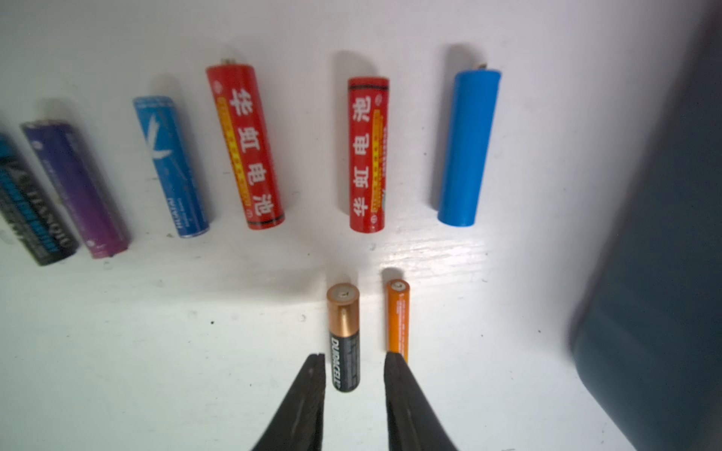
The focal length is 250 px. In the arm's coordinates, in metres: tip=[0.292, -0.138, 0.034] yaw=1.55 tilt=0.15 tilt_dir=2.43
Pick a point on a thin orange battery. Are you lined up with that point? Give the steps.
Thin orange battery: pixel (398, 316)
Spot straight below the gripper: (355, 337)
Gap right in the picture ≈ 0.019 m
Gap up in the picture ≈ 0.006 m
Picture right, in the arm's axes = (cos(yaw), sin(yaw)) = (cos(1.55), sin(1.55)) = (0.021, 1.000)
Picture up, in the arm's axes = (-sin(yaw), cos(yaw)) = (-1.000, 0.021)
Move = gap right × picture right + gap up × picture up = 0.019 × (0.021, 1.000) + 0.006 × (-1.000, 0.021) = (-0.006, 0.019) m
Goal = tip + move = (0.292, -0.138) + (-0.006, 0.019) = (0.286, -0.119) m
Length of the move = √((-0.006)² + 0.019²) = 0.01992 m
Lined up (within 0.02 m)? 0.01992 < 0.02, so yes
